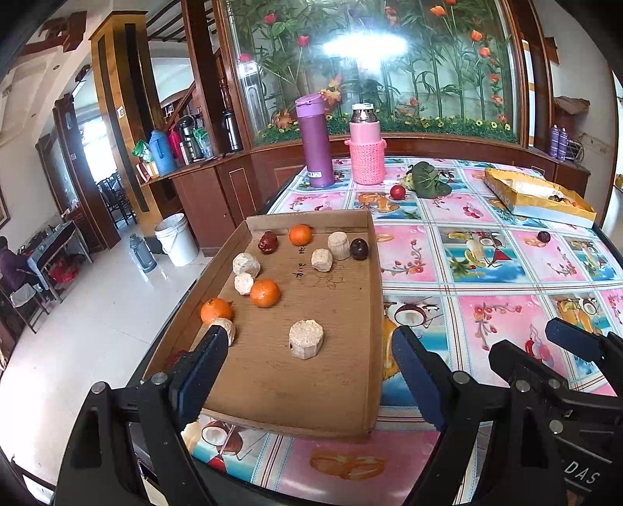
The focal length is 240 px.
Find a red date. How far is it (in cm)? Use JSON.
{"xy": [268, 242], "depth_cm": 34.3}
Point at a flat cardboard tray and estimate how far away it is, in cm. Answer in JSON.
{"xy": [343, 413], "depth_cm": 16.1}
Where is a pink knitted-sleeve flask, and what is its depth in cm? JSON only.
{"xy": [366, 144], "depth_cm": 45.8}
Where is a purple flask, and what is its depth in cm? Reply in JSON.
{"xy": [314, 142], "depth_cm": 49.0}
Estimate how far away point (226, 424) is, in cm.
16.3
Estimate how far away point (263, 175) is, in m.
1.486
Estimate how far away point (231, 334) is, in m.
0.225
